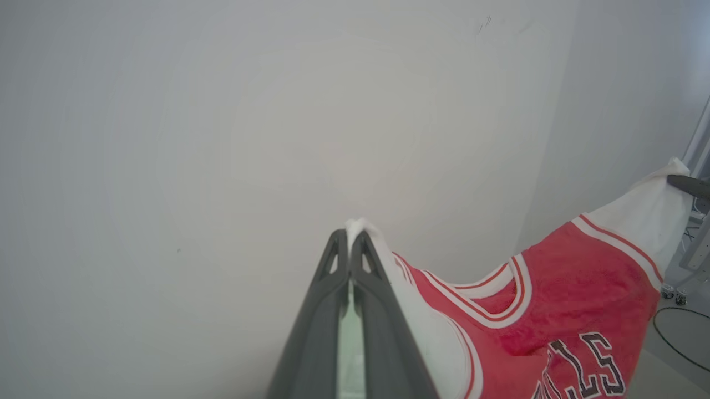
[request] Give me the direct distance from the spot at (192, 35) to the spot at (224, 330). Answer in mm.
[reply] Approximately 440 mm.
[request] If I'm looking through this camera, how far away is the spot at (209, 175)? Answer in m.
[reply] The depth is 0.374 m.
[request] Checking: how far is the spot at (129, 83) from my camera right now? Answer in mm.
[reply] I'd estimate 315 mm.
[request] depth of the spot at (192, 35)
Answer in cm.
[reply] That's 32.4 cm.
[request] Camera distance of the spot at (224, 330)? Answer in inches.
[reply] It's 17.7 in away.
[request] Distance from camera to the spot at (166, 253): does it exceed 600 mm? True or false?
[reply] False.
